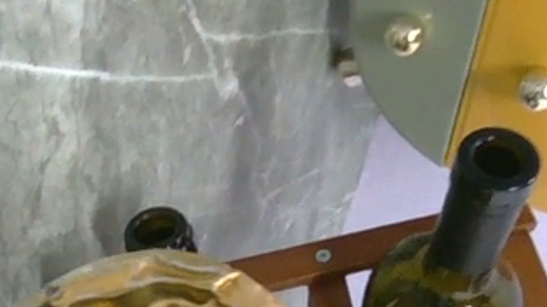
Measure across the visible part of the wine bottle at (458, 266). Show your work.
Real span: about 5.9 cm
Edges: (409, 237), (521, 304)
Span in pixels = sqrt((521 - 409)^2 + (304 - 237)^2) = 131 px
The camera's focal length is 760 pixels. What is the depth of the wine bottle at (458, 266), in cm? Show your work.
Distance from the camera = focal length * real span / span in pixels = 760 * 5.9 / 131 = 34.2 cm
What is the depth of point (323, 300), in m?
0.386
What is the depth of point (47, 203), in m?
0.307
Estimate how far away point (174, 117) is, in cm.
36.0
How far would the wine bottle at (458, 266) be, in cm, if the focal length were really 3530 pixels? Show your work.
Distance from the camera = focal length * real span / span in pixels = 3530 * 5.9 / 131 = 159.0 cm
